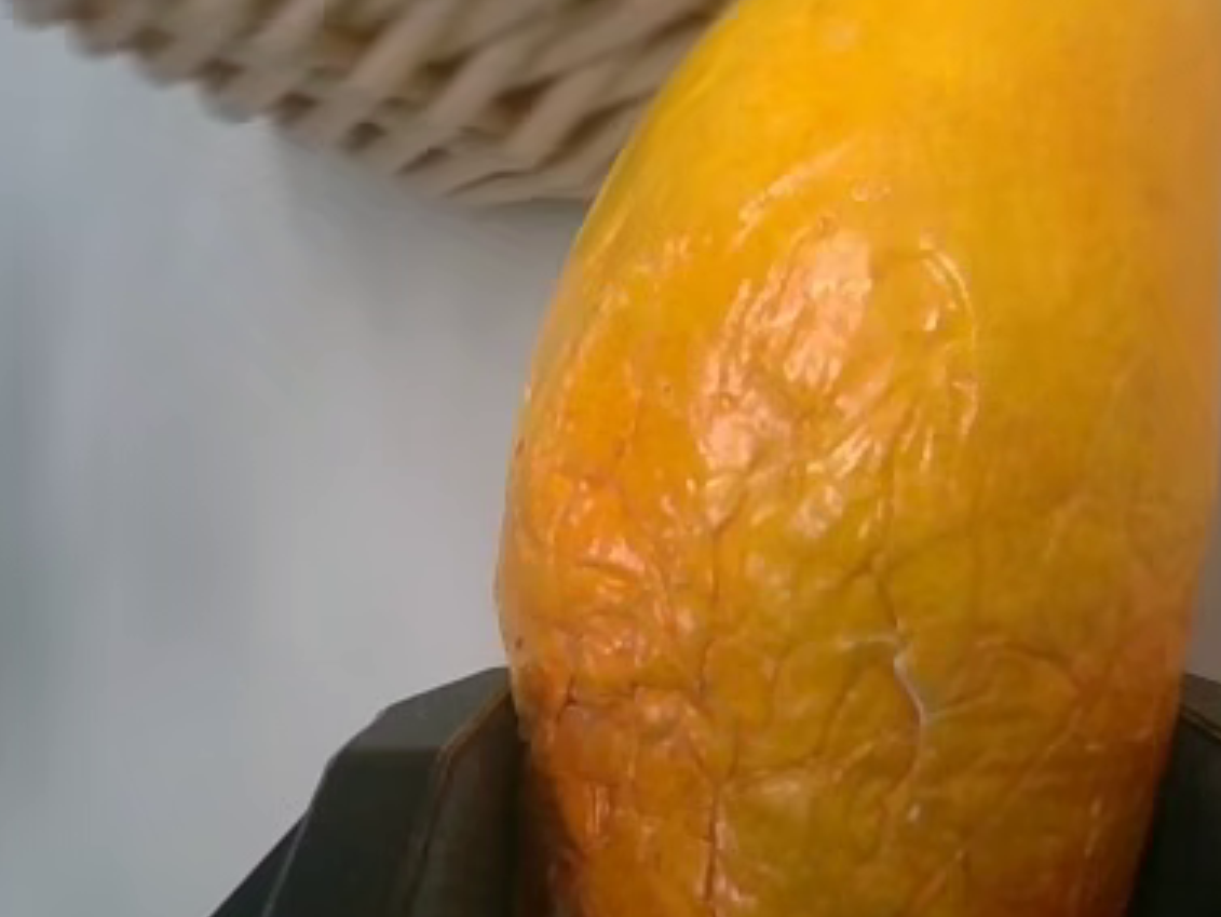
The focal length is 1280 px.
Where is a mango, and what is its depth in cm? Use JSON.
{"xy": [901, 299], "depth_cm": 6.8}
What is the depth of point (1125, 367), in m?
0.070
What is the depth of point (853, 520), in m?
0.068
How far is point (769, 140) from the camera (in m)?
0.073
